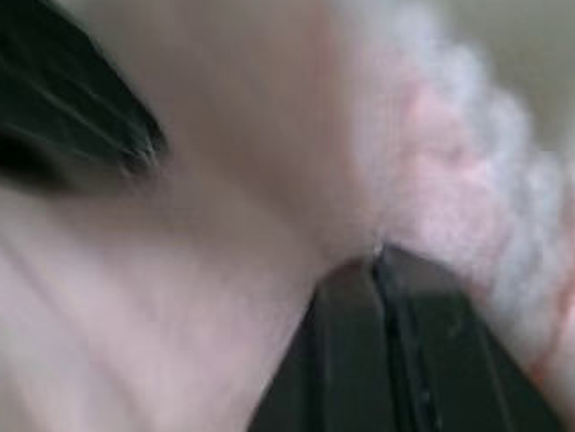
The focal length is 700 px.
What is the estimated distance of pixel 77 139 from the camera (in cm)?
9.0

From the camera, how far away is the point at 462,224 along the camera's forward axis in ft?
0.310

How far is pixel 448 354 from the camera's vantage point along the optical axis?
2.67 inches

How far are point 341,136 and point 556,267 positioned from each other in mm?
37

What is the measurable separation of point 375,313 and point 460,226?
0.025 metres

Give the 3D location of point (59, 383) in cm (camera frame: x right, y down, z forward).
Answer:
(-3.1, 2.3, 9.5)

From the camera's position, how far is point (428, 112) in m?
0.105

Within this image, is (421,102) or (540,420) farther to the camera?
(421,102)

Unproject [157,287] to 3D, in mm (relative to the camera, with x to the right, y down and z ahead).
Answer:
(-19, 10, 101)

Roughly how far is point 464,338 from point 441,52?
5.6 centimetres

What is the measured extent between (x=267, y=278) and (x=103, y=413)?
1.11 inches

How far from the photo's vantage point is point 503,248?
0.092 meters

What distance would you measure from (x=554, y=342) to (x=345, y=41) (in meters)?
0.058

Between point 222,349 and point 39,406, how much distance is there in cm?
2.5

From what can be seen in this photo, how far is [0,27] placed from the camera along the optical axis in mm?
94

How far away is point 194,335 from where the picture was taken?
0.317 feet

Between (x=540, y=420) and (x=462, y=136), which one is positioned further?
(x=462, y=136)

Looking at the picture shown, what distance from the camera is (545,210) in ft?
0.305

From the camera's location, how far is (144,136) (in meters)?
0.093

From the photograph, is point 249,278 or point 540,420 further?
point 249,278

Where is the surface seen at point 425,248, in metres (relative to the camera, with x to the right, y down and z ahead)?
(0.018, 0.004, 0.094)
